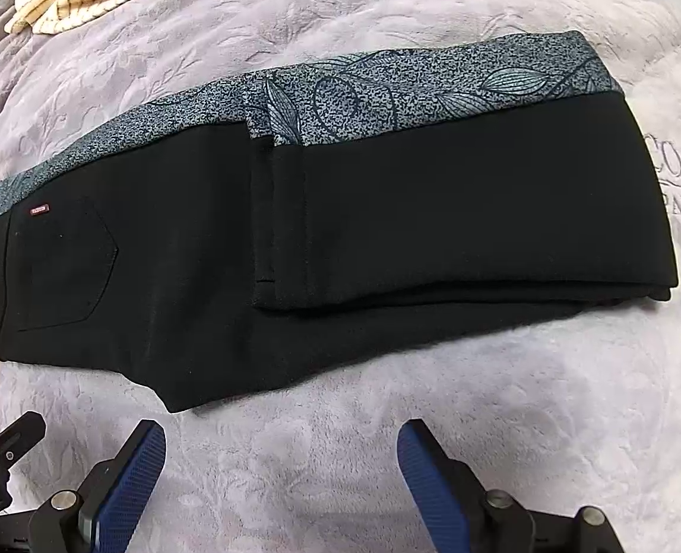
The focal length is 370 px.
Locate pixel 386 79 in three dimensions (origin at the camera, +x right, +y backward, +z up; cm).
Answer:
(3.1, -19.2, 11.6)

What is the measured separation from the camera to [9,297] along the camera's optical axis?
0.23m

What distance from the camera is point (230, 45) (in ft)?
0.76

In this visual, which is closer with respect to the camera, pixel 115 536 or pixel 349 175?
pixel 115 536

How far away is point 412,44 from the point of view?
0.20m

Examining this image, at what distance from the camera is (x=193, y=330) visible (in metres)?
0.20

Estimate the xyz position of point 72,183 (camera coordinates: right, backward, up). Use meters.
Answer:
(-0.210, -0.230, 0.085)

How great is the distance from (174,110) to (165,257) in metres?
0.10

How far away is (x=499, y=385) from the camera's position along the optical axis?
168 mm

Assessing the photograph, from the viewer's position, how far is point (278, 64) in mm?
222

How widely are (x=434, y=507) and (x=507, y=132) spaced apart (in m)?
0.19

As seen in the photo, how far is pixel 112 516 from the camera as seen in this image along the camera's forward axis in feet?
0.19

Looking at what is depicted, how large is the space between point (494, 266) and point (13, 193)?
40.0 centimetres

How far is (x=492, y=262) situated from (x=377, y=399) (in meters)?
0.09

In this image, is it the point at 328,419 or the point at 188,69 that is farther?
the point at 188,69

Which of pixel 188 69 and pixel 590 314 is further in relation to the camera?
pixel 188 69

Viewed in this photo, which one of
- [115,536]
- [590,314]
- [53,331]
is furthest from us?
[53,331]

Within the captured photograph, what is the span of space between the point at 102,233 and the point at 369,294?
18.9 centimetres

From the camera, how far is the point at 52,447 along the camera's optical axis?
208 millimetres

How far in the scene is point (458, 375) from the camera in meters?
0.17

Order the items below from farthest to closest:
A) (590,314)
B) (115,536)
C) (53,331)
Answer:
(53,331) > (590,314) > (115,536)

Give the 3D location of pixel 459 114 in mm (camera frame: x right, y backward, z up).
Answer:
(68, -181, 90)

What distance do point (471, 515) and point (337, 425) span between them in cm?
12.2
